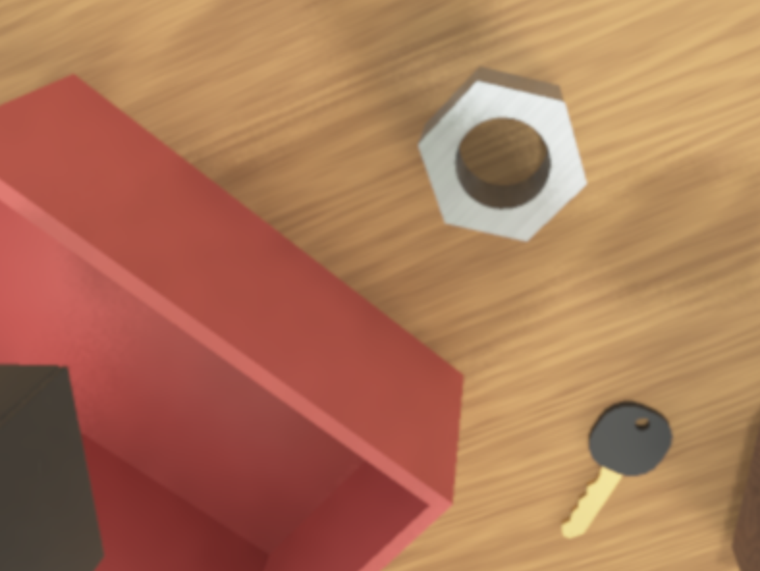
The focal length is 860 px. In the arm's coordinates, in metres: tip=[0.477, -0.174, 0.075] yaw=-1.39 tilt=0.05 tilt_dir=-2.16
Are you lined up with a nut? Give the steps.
Nut: at (494, 199)
Going straight down, the gripper lands at: (518, 152)
Offset right in the image ≈ -0.006 m
Offset up in the image ≈ -0.008 m
Image right, in the arm's axes = (cos(yaw), sin(yaw)) = (cos(-1.39), sin(-1.39)) = (0.180, -0.984)
Image up, in the arm's axes = (-sin(yaw), cos(yaw)) = (0.984, 0.180)
Move = offset right · image right + offset up · image up = -0.006 · (0.180, -0.984) + (-0.008) · (0.984, 0.180) = (-0.009, 0.004) m
Target = tip + move = (0.477, -0.174) + (-0.009, 0.004) = (0.468, -0.170) m
Distance to move = √((-0.009)² + 0.004²) = 0.010 m
Lined up (within 0.02 m)? 0.010 < 0.02, so yes
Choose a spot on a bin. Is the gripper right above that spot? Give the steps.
Bin: at (159, 409)
Going straight down, the gripper lands at: (518, 152)
Offset right in the image ≈ -0.093 m
Offset up in the image ≈ -0.068 m
Image right, in the arm's axes = (cos(yaw), sin(yaw)) = (cos(-1.39), sin(-1.39)) = (0.180, -0.984)
Image up, in the arm's axes = (-sin(yaw), cos(yaw)) = (0.984, 0.180)
Move = offset right · image right + offset up · image up = -0.093 · (0.180, -0.984) + (-0.068) · (0.984, 0.180) = (-0.084, 0.079) m
Target = tip + move = (0.477, -0.174) + (-0.084, 0.079) = (0.393, -0.095) m
Distance to move = √((-0.084)² + 0.079²) = 0.115 m
Lined up (within 0.02 m)? 0.115 ≥ 0.02, so no
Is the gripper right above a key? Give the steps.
Key: at (620, 456)
Going straight down, the gripper lands at: (518, 152)
Offset right in the image ≈ 0.027 m
Offset up in the image ≈ -0.083 m
Image right, in the arm's axes = (cos(yaw), sin(yaw)) = (cos(-1.39), sin(-1.39)) = (0.180, -0.984)
Image up, in the arm's axes = (-sin(yaw), cos(yaw)) = (0.984, 0.180)
Move = offset right · image right + offset up · image up = 0.027 · (0.180, -0.984) + (-0.083) · (0.984, 0.180) = (-0.077, -0.042) m
Target = tip + move = (0.477, -0.174) + (-0.077, -0.042) = (0.400, -0.216) m
Distance to move = √((-0.077)² + (-0.042)²) = 0.088 m
Lined up (within 0.02 m)? 0.088 ≥ 0.02, so no
